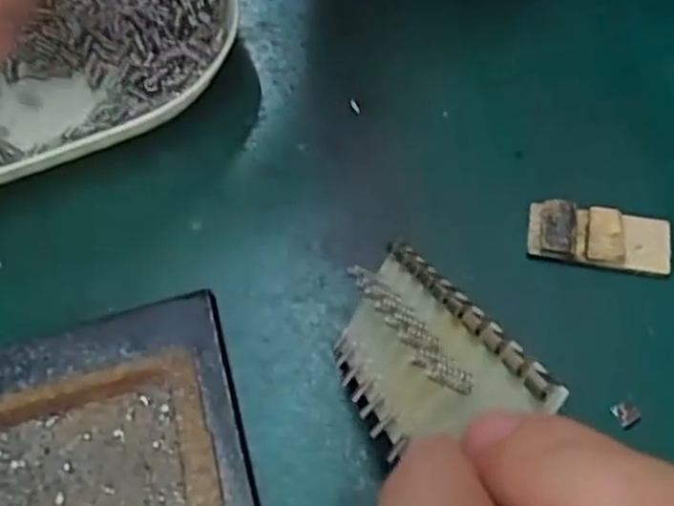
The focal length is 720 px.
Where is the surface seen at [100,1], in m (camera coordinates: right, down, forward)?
(-0.087, -0.093, 0.265)

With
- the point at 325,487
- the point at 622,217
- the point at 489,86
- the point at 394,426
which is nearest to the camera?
the point at 394,426

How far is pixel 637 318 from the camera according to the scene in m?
0.202

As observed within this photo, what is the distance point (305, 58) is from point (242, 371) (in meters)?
0.117

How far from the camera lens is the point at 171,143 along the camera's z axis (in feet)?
0.787

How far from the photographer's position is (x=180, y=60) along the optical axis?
0.241 meters

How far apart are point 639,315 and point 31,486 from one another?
6.73 inches

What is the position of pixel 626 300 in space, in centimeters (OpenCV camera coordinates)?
(8.2, 1.3, 20.4)

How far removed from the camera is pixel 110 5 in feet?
0.864

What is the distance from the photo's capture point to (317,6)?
258mm

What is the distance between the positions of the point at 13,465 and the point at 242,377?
0.210 ft

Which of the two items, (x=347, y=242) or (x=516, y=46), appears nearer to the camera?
(x=347, y=242)

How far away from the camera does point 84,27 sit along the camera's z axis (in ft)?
0.861

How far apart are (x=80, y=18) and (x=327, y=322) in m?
0.151

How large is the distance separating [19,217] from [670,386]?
19.9 centimetres

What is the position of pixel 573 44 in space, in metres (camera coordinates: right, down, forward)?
(0.080, -0.070, 0.242)

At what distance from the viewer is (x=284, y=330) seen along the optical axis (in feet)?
0.679

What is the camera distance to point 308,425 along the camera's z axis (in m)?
0.193

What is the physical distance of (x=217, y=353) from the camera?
19.2 cm

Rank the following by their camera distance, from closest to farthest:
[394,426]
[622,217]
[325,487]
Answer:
[394,426], [325,487], [622,217]

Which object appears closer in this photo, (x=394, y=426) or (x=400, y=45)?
(x=394, y=426)

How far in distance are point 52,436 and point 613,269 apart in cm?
16.3
